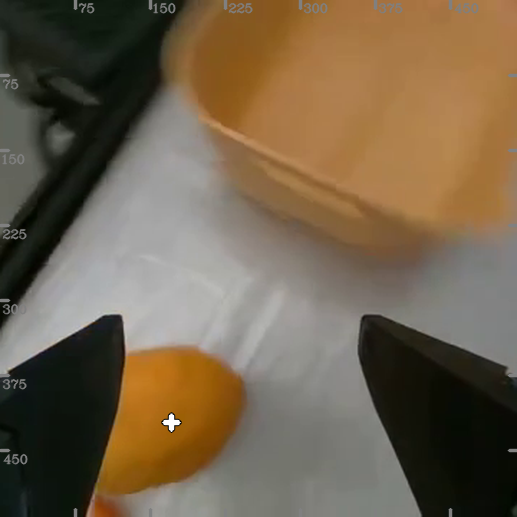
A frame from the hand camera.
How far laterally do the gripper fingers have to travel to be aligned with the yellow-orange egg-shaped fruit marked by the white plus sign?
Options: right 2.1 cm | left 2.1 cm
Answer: left 2.1 cm
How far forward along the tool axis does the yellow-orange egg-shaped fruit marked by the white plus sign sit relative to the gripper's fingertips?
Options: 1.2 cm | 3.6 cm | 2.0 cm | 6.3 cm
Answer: 3.6 cm
